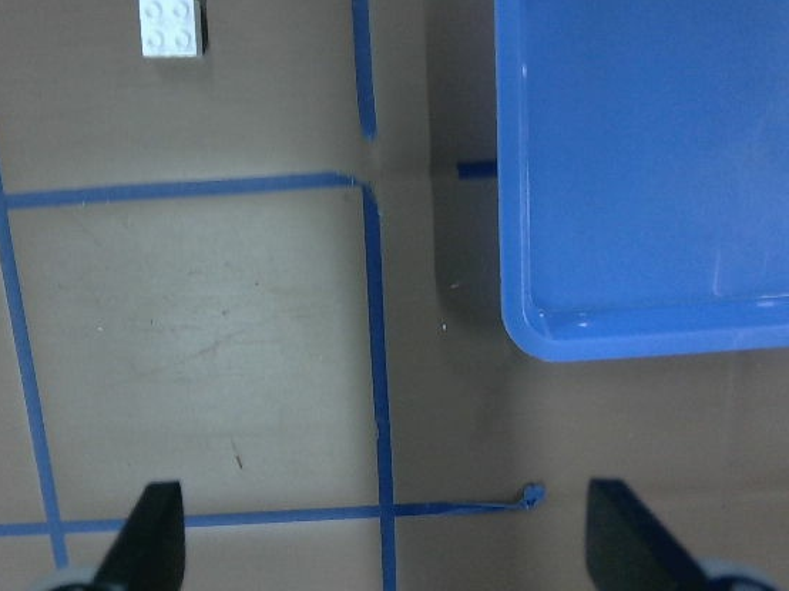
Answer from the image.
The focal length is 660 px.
The alignment correction needed for the shallow blue plastic tray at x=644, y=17 in the gripper's frame is 17.0 cm to the right and 17.0 cm up.
In the gripper's forward direction, the gap from the tips to the shallow blue plastic tray measures 25.9 cm.
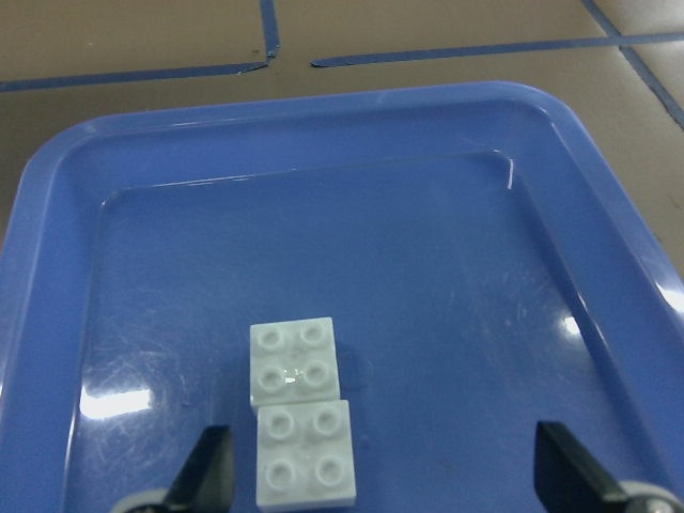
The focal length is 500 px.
The alignment correction needed for the shallow blue plastic tray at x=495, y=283 in the gripper's frame is 5.7 cm to the right and 3.7 cm up.
In the gripper's forward direction, the gap from the tips to the shallow blue plastic tray measures 7.3 cm.
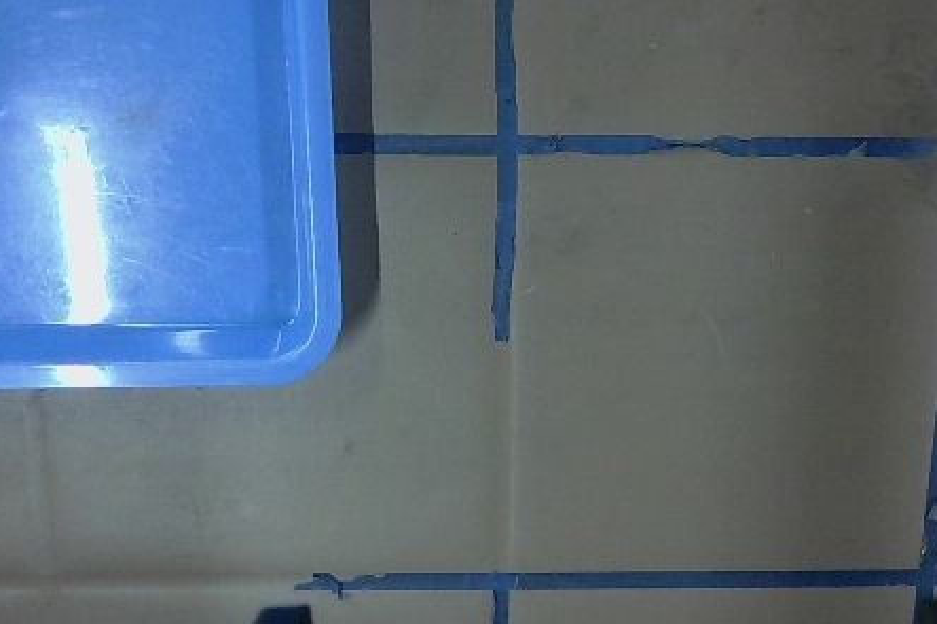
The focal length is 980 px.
The alignment correction needed for the shallow blue plastic tray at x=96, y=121 in the gripper's frame is 22.9 cm to the left and 9.4 cm up.
In the gripper's forward direction, the gap from the tips to the shallow blue plastic tray measures 33.5 cm.
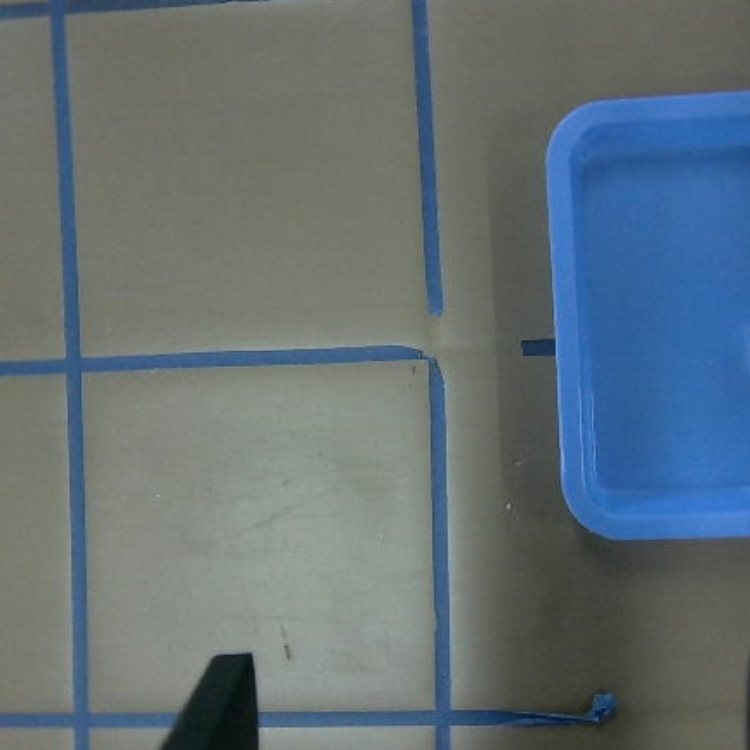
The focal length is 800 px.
The alignment correction needed for the shallow blue plastic tray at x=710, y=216 in the gripper's frame is 15.7 cm to the right and 11.6 cm up.
In the gripper's forward direction, the gap from the tips to the shallow blue plastic tray measures 37.5 cm.
